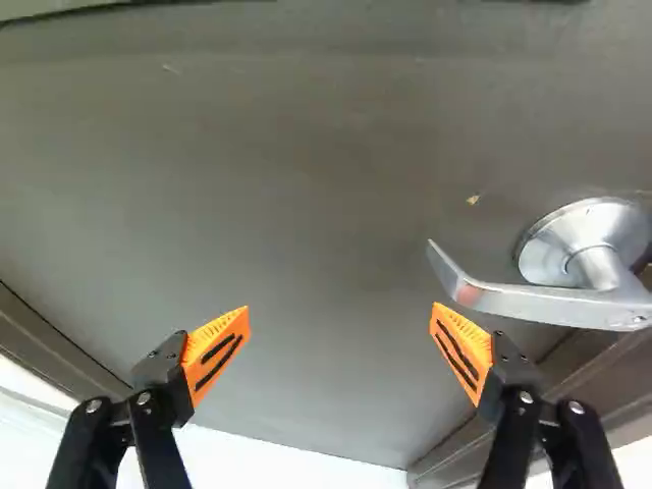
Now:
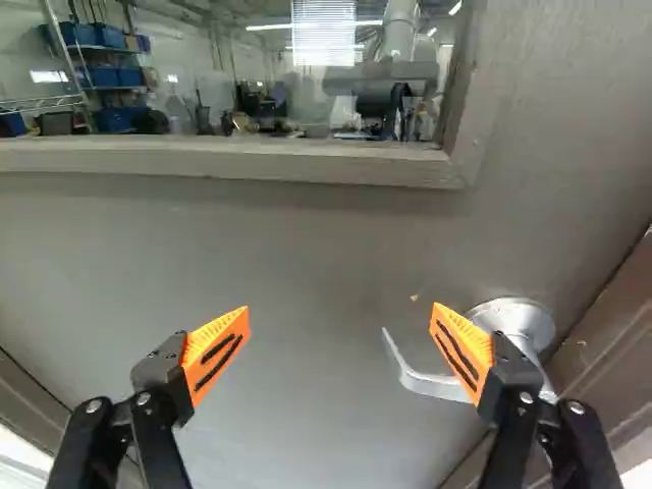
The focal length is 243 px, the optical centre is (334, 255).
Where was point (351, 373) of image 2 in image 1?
[378, 304]
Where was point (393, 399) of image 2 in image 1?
[422, 336]
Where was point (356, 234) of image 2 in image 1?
[409, 96]
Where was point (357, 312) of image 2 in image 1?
[395, 222]
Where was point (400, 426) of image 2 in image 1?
[425, 367]
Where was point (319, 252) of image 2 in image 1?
[355, 129]
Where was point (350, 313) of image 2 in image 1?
[387, 224]
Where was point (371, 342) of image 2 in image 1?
[407, 264]
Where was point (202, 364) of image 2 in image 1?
on the gripper
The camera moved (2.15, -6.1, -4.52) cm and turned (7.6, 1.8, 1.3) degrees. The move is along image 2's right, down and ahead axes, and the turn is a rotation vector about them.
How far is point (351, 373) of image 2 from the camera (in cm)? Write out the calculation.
Same point in image 1: (378, 304)
Lens distortion: small
Corrected for the turn = (378, 304) rotated by (-7.6, -1.8, -1.3) degrees = (373, 337)
Shift in y = 337 - 373 = -36 px
Pixels from centre = 337 - 255 = 82 px
Depth = (focal length * move down - pixels from centre * move ahead) / shift = (243 * (-6.1) - 82 * (-4.52)) / (-36) = (-1482.3 - (-370.64)) / (-36) = -1111.66 / (-36) = 30.9 cm
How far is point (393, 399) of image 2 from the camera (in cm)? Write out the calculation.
Same point in image 1: (422, 336)
Lens distortion: small
Corrected for the turn = (422, 336) rotated by (-7.6, -1.8, -1.3) degrees = (420, 370)
Shift in y = 370 - 399 = -29 px
Pixels from centre = 370 - 255 = 115 px
Depth = (focal length * move down - pixels from centre * move ahead) / shift = (243 * (-6.1) - 115 * (-4.52)) / (-29) = (-1482.3 - (-519.8)) / (-29) = -962.5 / (-29) = 33.2 cm
